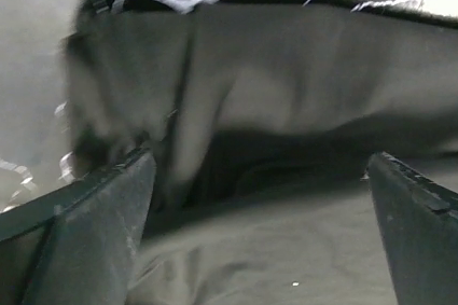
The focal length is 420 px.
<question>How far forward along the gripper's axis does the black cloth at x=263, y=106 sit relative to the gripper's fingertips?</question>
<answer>1.6 cm</answer>
